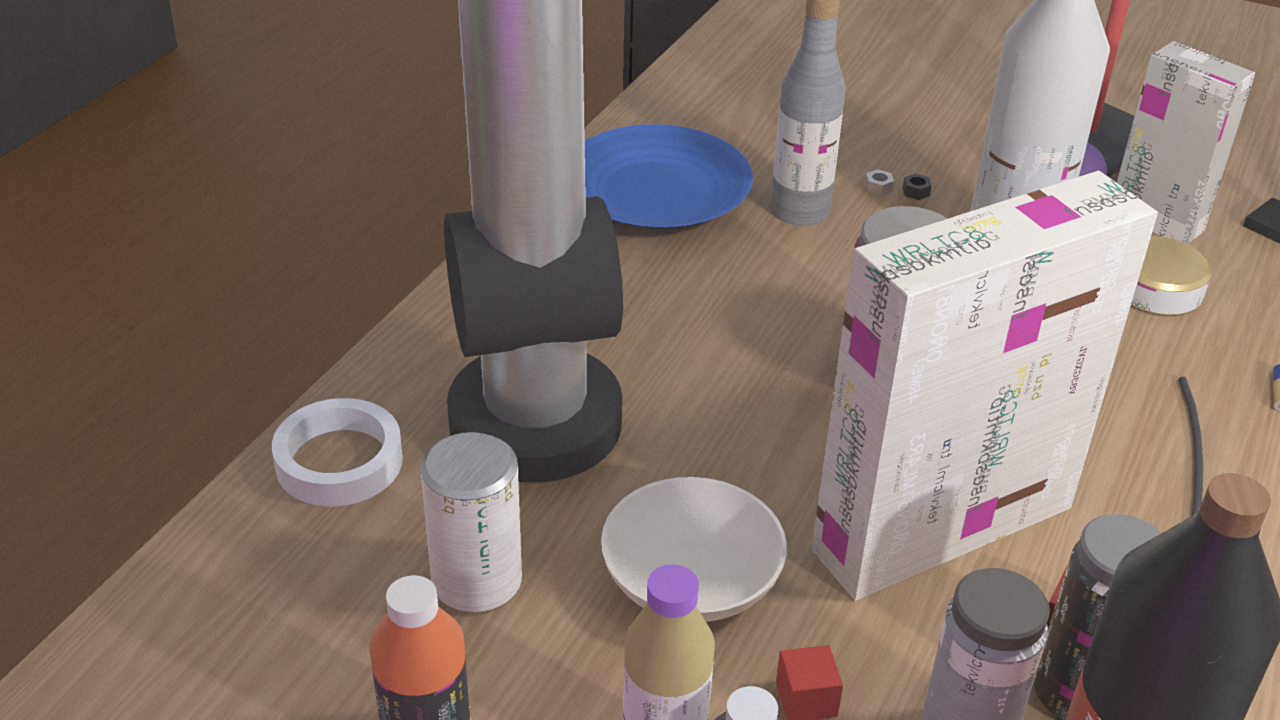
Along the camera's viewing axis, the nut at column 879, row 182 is 1.50 meters out.
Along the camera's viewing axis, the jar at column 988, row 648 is 0.90 meters out.
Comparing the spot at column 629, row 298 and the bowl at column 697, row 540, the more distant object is the spot at column 629, row 298.
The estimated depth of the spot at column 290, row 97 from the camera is 2.98 meters.
